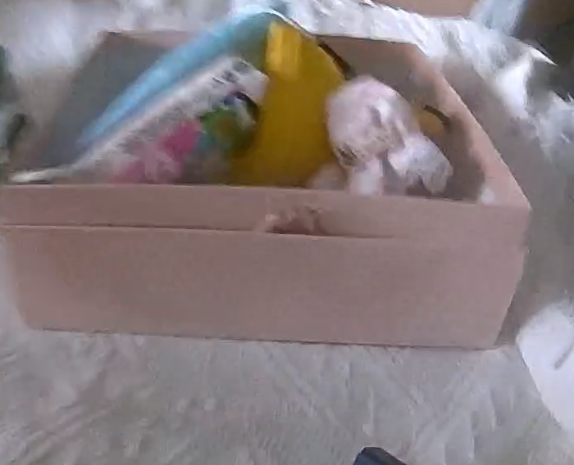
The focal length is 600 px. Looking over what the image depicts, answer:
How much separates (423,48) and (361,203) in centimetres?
22.1

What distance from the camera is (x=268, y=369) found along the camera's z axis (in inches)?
8.72

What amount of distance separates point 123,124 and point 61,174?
0.040 m

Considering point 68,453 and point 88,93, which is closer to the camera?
point 68,453

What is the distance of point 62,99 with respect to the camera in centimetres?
26.1

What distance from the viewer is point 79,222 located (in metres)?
0.200

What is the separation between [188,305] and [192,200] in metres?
0.044

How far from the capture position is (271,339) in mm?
233

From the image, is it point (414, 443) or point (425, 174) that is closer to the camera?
point (414, 443)

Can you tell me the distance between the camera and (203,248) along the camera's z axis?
0.683 feet

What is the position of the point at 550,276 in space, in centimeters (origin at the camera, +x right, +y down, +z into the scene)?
(11.6, 1.6, 25.0)

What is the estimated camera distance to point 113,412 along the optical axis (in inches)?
7.73

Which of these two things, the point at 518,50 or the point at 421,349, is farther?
the point at 518,50

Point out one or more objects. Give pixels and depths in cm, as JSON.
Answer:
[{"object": "pink box", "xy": [260, 271], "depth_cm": 21.5}]

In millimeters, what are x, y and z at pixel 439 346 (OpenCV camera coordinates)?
(62, 44, 240)

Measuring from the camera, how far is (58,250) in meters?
0.205

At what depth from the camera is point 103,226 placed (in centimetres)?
20.1

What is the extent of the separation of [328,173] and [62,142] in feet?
0.382
